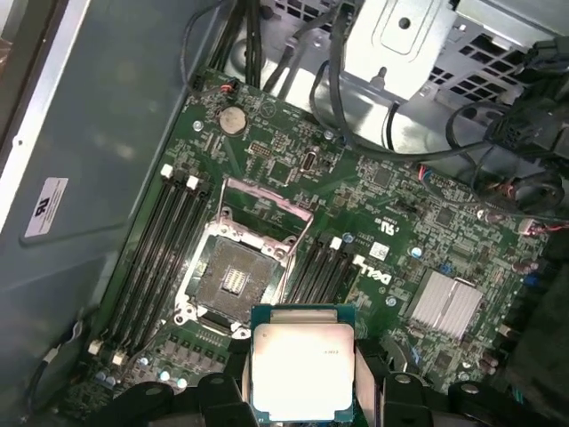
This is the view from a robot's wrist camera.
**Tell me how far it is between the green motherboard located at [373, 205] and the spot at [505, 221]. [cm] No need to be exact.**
11 centimetres

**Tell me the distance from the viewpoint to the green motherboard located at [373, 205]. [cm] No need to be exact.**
28 centimetres

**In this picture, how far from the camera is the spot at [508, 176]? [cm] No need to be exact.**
29 centimetres

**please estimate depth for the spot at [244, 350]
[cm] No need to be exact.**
14 centimetres

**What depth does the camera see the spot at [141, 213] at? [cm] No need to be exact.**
28 centimetres

